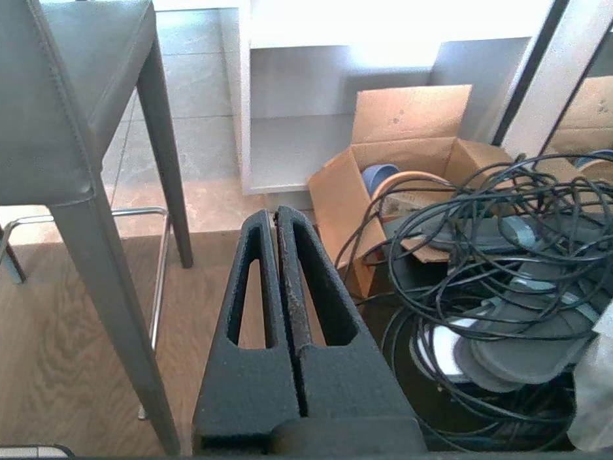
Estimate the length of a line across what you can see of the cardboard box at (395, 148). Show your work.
Real span ≈ 36.5 cm
Opposite edges: (311, 197), (464, 109)
Span in pixels = √((464 - 311)² + (197 - 109)²) = 177 px
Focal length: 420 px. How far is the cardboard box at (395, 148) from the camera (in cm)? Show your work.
Depth = focal length × real span / span in pixels = 420 × 36.5 / 177 = 86.6 cm
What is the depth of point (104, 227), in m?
0.362
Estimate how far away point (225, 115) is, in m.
1.460
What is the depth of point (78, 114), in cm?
29.5
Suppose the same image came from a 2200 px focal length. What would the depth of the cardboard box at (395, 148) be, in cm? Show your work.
Depth = focal length × real span / span in pixels = 2200 × 36.5 / 177 = 453.7 cm
